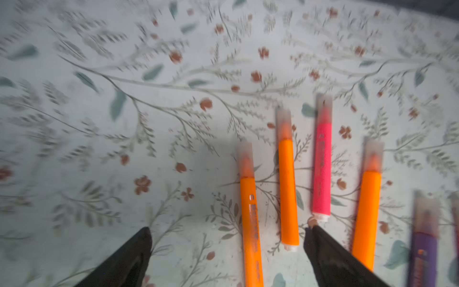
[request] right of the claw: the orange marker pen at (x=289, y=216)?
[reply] Yes
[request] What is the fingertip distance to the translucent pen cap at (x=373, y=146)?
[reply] From the end effector fingertips to the translucent pen cap at (x=373, y=146) it is 20.3 cm.
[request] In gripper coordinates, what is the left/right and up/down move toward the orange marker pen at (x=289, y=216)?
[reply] In the gripper's frame, pointing the fingers straight at the orange marker pen at (x=289, y=216) calls for a shift of 5.6 cm right and 3.4 cm down.
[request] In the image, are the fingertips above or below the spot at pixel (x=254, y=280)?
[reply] In the image, the fingertips are above the spot at pixel (x=254, y=280).
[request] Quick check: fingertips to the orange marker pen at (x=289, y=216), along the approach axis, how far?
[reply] The orange marker pen at (x=289, y=216) lies ahead of the gripper tips, along the gripper axis, by 4.2 cm.
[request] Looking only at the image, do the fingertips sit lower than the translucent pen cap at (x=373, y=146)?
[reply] Yes.
